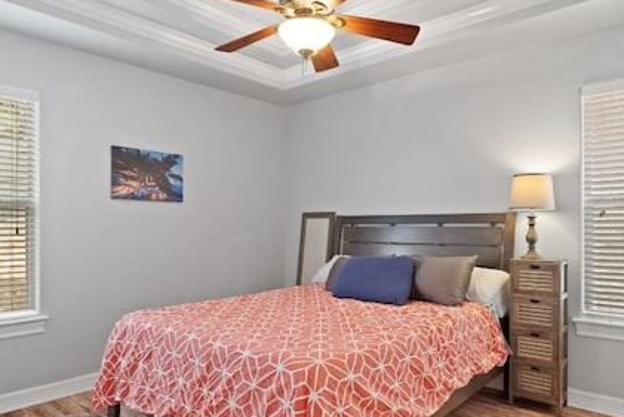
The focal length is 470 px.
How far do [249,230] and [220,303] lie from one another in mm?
1763

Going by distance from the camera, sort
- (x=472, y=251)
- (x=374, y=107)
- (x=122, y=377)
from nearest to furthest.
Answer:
(x=122, y=377), (x=472, y=251), (x=374, y=107)

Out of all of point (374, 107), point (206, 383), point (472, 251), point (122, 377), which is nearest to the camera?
point (206, 383)

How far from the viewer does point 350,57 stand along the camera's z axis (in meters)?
3.97

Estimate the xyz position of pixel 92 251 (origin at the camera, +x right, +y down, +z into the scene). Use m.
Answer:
(-1.70, 0.33, 3.68)

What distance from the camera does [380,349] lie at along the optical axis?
222 centimetres

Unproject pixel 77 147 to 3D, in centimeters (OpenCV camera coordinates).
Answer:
(-177, -46, 360)

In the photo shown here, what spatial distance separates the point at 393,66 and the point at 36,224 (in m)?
2.98

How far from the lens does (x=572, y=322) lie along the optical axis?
3.28 m

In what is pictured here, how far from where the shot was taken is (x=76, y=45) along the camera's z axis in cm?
350

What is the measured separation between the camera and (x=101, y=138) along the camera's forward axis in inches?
147

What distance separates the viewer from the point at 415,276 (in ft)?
11.1

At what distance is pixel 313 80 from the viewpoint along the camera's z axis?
14.3ft

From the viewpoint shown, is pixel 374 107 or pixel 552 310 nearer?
pixel 552 310

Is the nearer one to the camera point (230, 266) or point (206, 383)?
point (206, 383)

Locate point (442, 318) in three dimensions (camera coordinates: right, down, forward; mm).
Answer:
(787, 661, 2837)

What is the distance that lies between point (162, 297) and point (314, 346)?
238 centimetres

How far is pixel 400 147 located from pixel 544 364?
82.9 inches

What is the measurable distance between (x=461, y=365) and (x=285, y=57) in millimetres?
2923

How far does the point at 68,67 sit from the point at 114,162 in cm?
76

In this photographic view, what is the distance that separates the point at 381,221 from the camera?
14.3 feet

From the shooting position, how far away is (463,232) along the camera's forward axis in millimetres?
3819

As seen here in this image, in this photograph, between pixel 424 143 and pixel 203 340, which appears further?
pixel 424 143
